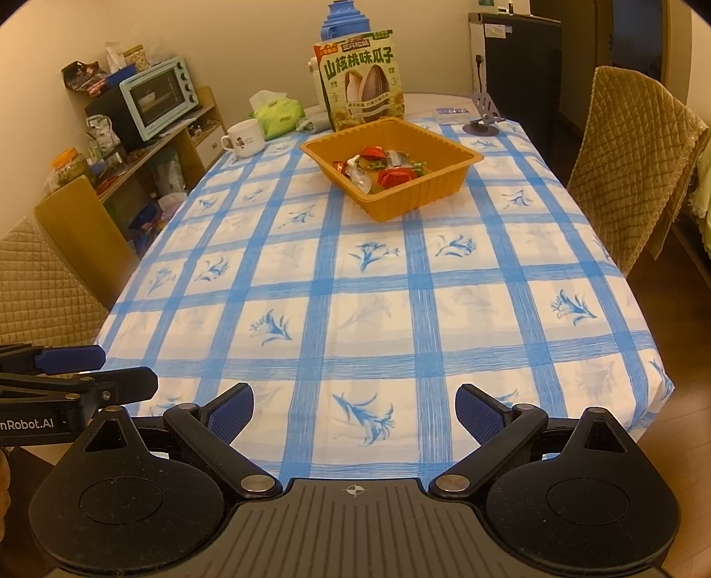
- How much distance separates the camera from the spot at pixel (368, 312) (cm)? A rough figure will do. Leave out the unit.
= 37
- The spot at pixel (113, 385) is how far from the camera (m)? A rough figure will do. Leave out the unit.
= 0.14
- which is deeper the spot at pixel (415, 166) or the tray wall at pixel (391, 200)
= spot at pixel (415, 166)
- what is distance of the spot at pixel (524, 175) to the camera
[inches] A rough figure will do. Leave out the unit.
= 20
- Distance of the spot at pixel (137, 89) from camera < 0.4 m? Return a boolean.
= false
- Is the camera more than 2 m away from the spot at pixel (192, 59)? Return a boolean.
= false
